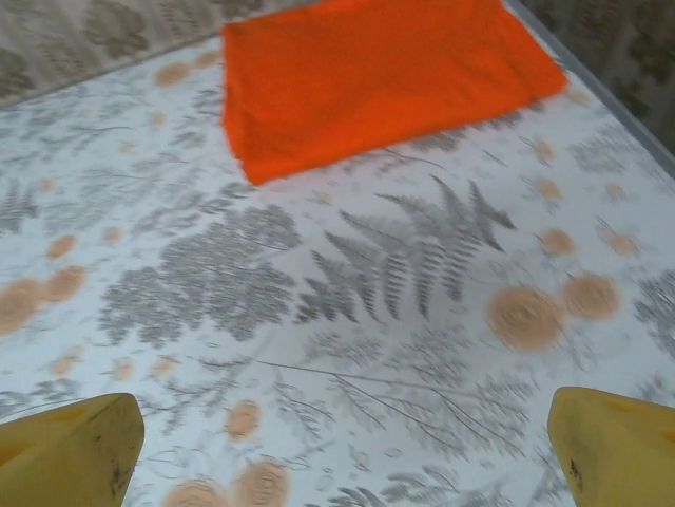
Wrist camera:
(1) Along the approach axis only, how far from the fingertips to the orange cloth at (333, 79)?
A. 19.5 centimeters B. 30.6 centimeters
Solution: B.
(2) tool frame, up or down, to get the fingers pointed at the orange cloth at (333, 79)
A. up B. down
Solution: A.
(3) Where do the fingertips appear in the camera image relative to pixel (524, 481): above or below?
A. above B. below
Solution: A.
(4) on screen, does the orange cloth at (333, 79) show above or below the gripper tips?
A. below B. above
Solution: B.
